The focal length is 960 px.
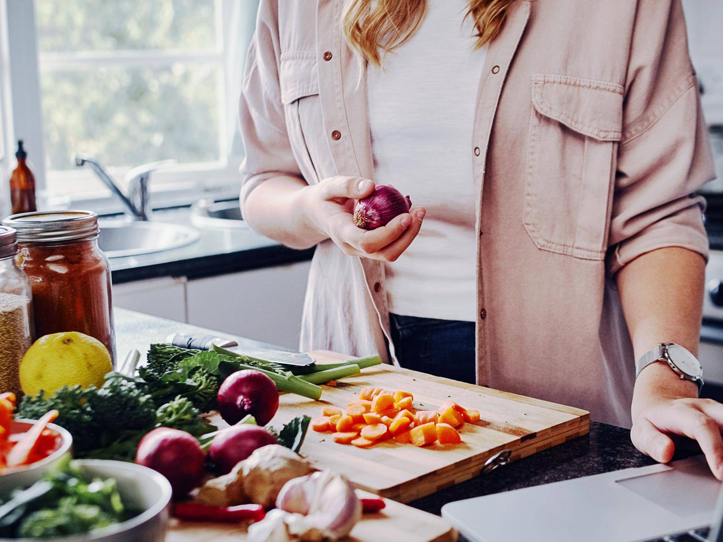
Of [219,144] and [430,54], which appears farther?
[219,144]

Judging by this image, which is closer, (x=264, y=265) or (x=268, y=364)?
(x=268, y=364)

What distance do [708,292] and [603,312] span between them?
43.0 inches

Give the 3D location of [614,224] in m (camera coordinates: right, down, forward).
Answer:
(0.37, -0.07, 1.39)

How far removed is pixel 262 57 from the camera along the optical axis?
64.6 inches

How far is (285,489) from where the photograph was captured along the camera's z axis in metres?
0.78

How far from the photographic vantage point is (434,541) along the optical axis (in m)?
0.76

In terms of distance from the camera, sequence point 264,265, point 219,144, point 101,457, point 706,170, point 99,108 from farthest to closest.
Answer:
point 99,108, point 219,144, point 264,265, point 706,170, point 101,457

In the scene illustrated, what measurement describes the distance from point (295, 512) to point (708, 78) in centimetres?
259

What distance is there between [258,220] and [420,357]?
34cm

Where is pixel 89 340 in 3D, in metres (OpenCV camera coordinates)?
(-0.30, 0.08, 1.04)

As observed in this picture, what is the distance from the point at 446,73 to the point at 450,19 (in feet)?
0.27

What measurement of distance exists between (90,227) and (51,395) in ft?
0.78

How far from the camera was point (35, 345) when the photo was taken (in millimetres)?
1011

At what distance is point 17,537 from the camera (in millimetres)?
611

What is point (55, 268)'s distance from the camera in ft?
3.66

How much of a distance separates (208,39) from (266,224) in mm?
2095

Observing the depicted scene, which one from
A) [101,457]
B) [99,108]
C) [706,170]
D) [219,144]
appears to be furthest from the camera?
[99,108]

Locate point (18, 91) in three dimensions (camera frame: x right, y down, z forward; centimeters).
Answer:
(-102, -53, 286)

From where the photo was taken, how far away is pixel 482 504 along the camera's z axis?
0.83 meters

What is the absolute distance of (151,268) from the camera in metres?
2.22

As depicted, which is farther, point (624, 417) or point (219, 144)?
point (219, 144)

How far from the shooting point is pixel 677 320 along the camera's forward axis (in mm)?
1185
